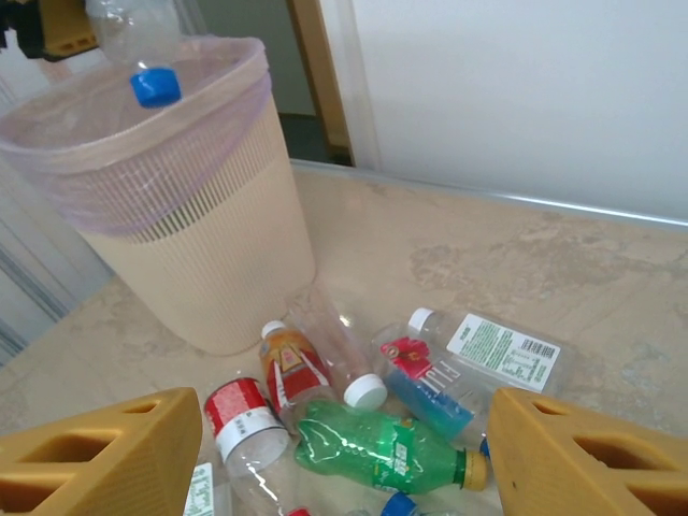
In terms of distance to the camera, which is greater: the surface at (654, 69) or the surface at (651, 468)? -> the surface at (654, 69)
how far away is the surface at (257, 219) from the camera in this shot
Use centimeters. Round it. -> around 45 cm
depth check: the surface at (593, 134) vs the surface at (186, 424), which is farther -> the surface at (593, 134)
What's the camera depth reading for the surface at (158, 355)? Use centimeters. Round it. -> around 55 cm
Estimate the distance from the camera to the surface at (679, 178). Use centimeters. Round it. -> around 57 cm
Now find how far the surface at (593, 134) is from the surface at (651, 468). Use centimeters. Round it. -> around 64 cm
